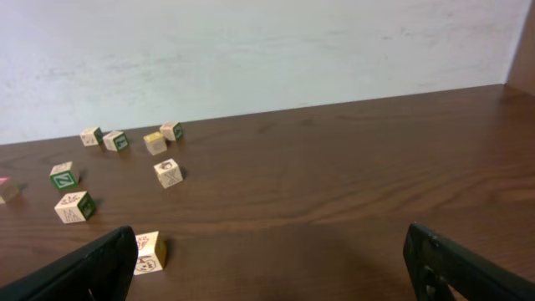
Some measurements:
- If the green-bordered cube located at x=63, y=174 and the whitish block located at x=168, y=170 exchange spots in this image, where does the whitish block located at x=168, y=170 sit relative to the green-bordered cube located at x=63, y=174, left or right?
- left
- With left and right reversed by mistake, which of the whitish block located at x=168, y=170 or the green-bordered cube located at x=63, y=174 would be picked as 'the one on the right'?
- the green-bordered cube
